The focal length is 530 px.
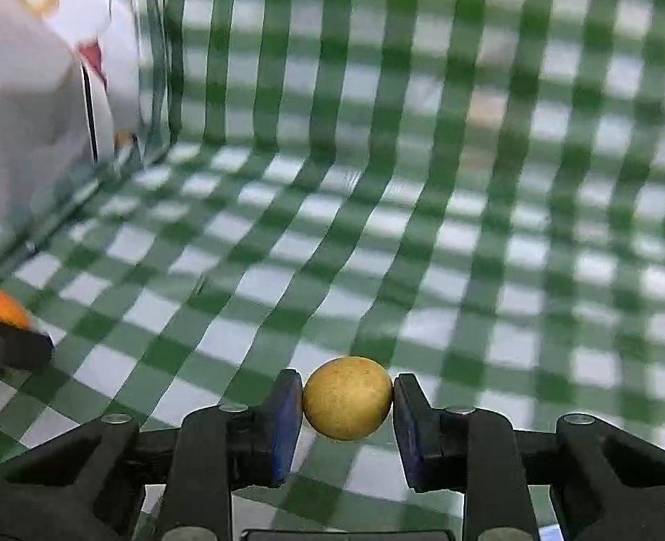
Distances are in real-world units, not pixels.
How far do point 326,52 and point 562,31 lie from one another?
0.228 m

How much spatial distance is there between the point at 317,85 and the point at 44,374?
1.205 ft

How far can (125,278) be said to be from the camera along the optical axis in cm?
39.7

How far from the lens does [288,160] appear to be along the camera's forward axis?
55.3cm

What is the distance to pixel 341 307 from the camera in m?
0.385

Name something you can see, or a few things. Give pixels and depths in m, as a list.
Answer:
- small tan round fruit (346, 399): 0.135 m

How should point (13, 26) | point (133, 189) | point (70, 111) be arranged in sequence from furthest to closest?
point (133, 189) > point (70, 111) > point (13, 26)

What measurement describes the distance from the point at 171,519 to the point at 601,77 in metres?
0.504

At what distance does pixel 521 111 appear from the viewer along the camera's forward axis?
0.470 meters

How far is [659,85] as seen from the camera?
41.5 centimetres

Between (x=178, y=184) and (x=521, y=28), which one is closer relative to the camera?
(x=521, y=28)

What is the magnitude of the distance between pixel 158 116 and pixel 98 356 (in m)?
0.287

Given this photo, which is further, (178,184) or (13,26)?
(178,184)

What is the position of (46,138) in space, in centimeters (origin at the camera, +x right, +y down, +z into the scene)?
(-26.4, -12.0, 43.5)

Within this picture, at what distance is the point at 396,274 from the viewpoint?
42.0cm

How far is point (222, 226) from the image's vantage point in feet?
1.494

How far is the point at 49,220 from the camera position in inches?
17.20

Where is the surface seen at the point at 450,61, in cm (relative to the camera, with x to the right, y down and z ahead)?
(11.1, -19.7, 47.0)
